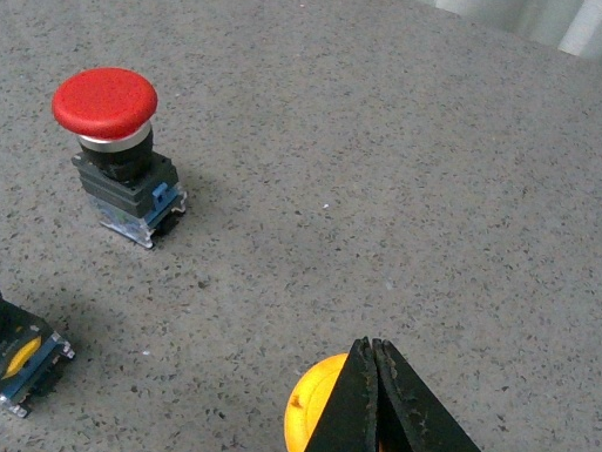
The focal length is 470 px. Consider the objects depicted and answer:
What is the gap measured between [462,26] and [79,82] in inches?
13.18

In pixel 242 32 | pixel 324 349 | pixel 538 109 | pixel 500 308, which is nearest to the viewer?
pixel 324 349

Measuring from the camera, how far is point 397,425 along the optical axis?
73 mm

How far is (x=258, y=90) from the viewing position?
32.4 cm

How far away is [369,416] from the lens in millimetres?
72

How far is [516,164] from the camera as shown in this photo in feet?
0.982

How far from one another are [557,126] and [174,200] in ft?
0.886

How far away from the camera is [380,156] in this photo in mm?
293

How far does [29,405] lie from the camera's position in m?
0.184

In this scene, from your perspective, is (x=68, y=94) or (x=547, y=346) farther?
(x=547, y=346)

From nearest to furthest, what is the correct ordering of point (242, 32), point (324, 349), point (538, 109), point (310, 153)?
point (324, 349), point (310, 153), point (538, 109), point (242, 32)

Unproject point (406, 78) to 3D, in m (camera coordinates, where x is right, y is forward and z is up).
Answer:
(0.079, 0.349, 0.109)

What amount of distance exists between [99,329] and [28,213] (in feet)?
0.264

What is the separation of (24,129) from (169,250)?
0.412 ft

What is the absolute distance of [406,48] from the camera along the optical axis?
37.4 centimetres

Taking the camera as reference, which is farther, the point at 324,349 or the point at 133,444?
the point at 324,349

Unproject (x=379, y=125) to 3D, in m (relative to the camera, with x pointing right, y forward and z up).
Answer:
(0.052, 0.312, 0.067)

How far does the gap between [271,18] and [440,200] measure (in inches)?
8.52

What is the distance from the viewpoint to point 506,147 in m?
0.309

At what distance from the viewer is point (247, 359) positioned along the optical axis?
0.203 m

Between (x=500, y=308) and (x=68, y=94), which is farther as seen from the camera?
(x=500, y=308)

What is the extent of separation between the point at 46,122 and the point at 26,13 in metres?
0.127

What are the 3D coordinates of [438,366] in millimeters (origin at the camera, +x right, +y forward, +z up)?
(63, 208, -64)
